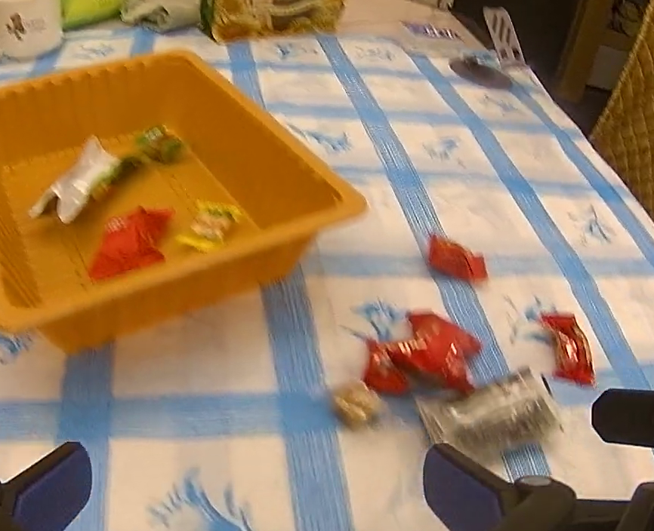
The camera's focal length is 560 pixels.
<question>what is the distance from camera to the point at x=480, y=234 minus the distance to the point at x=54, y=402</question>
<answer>That's about 168 mm.</answer>
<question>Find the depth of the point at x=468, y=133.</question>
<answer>It's roughly 561 mm from the lens.</answer>
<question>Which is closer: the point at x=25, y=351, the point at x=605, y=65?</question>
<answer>Should be the point at x=25, y=351.</answer>
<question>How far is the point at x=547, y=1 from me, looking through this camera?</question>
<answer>1056 mm from the camera.</answer>
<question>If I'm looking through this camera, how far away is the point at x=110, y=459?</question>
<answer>Around 251 mm.</answer>
